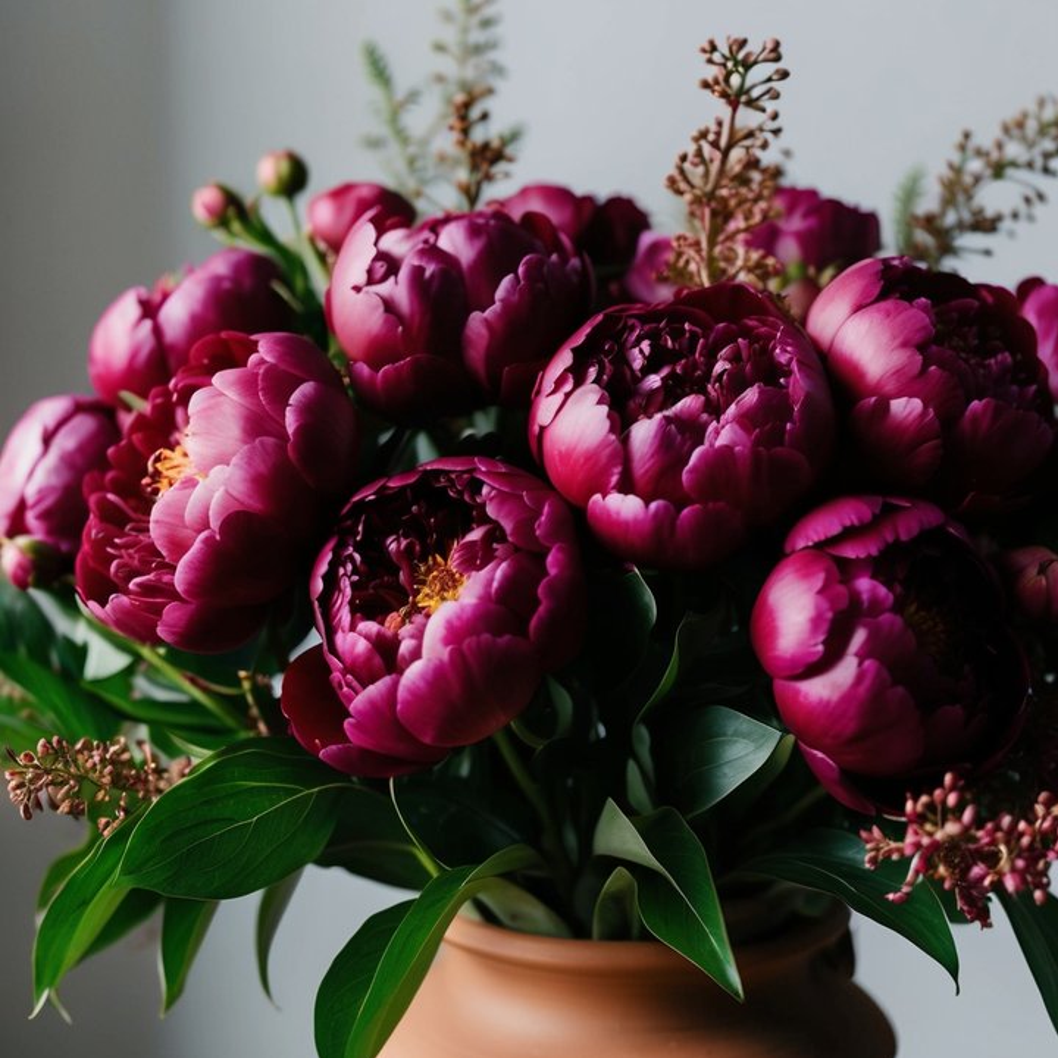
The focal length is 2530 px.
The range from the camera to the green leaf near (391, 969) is 0.807 metres.
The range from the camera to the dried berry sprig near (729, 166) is 0.890 metres.
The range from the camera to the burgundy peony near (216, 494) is 0.775 metres.
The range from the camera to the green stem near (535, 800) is 0.863 metres.
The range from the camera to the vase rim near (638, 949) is 0.862 metres.
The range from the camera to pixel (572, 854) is 0.895 metres.
